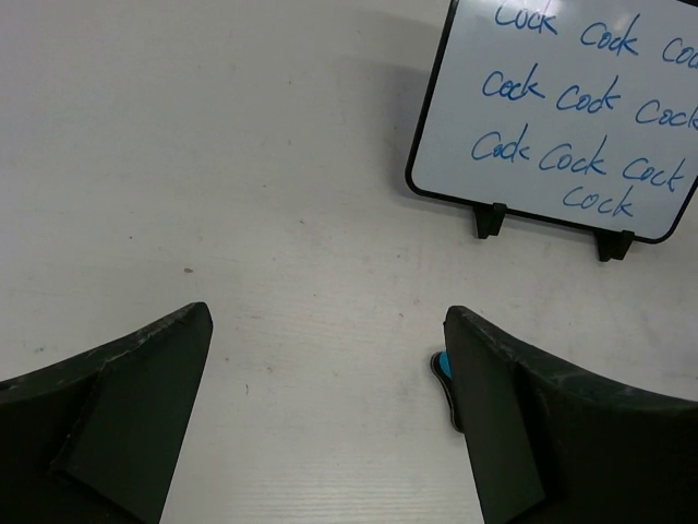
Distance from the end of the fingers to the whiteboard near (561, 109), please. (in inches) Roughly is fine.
14 in
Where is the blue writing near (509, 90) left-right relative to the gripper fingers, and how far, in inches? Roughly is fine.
right 6 in
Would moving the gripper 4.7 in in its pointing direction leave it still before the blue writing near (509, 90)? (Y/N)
Y
